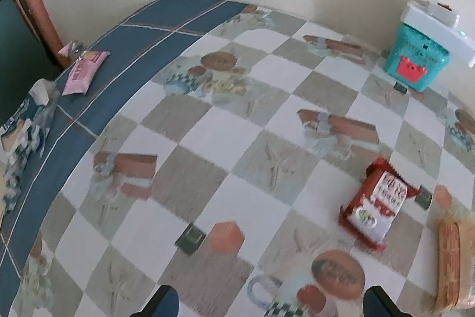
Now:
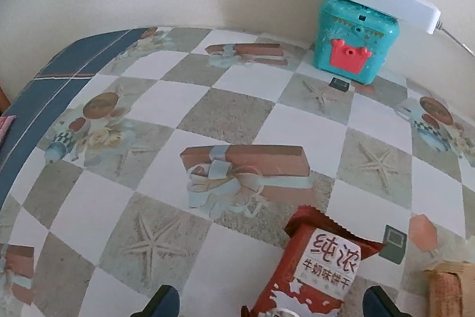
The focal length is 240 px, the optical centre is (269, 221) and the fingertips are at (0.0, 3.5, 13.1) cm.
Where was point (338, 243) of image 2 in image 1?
[395, 182]
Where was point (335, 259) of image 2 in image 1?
[394, 190]
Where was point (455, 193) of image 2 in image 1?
[468, 180]
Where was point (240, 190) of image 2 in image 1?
[338, 143]
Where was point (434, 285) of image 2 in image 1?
[442, 228]
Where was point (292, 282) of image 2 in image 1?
[371, 195]
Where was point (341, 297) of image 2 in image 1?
[395, 211]
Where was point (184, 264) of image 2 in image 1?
[300, 180]
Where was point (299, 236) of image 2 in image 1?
[375, 174]
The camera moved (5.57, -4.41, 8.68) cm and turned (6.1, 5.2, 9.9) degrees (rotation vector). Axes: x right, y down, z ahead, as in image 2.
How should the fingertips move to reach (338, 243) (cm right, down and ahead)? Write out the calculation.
Same point in image 1: (395, 182)
Lens distortion: too large to triangulate
Depth ≈ 12.3 cm
Right of the camera ≈ 3.7 cm
Down from the camera ≈ 1.1 cm
From the fingertips = (right, down, depth) − fingertips = (3.7, 1.1, 12.3) − (0.0, 3.5, 13.1) = (3.7, -2.4, -0.8) cm
Between the fingers? no
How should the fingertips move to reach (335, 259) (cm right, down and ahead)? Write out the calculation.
Same point in image 1: (394, 190)
Lens distortion: too large to triangulate
Depth ≈ 12.0 cm
Right of the camera ≈ 3.5 cm
Down from the camera ≈ 1.9 cm
From the fingertips = (right, down, depth) − fingertips = (3.5, 1.9, 12.0) − (0.0, 3.5, 13.1) = (3.5, -1.6, -1.1) cm
Between the fingers? no
